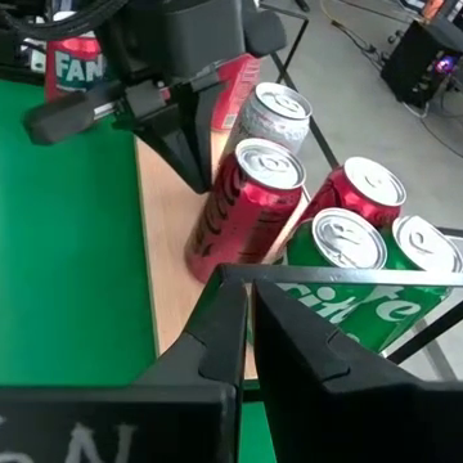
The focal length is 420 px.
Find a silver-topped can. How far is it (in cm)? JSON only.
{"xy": [274, 115], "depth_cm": 35.7}
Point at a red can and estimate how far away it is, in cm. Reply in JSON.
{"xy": [254, 198], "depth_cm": 28.6}
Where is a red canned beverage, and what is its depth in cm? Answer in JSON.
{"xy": [73, 70], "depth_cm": 44.8}
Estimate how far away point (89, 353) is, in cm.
33.4
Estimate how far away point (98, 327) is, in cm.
35.1
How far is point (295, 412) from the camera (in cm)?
7.2
